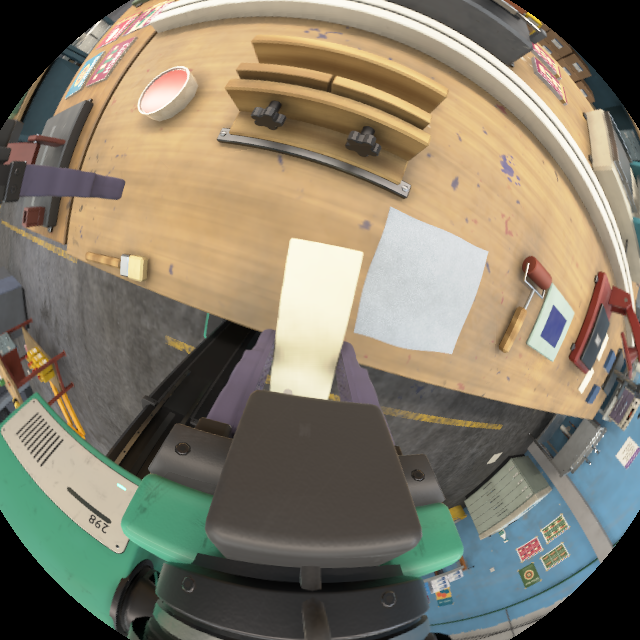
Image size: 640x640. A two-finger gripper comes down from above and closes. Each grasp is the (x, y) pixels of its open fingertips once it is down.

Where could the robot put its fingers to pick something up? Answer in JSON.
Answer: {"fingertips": [[113, 271], [115, 251]]}

